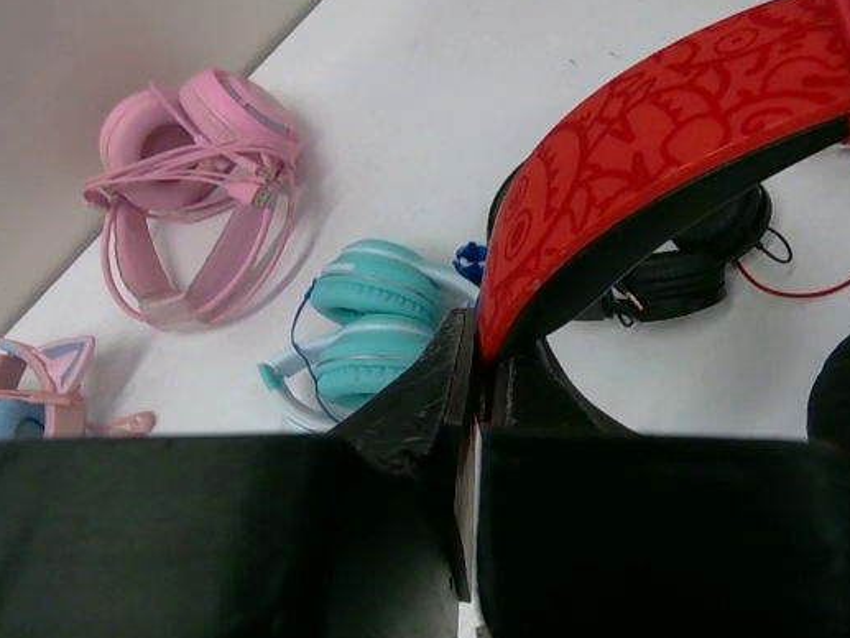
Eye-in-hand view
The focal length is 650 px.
The black headset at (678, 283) lands on which side, right or left, if the image is flipped side-to-side? Answer: left
If you're looking at the headphones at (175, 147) in the image and want to look at the black headset next, which way do you shift your gaze, right or left? Answer: right
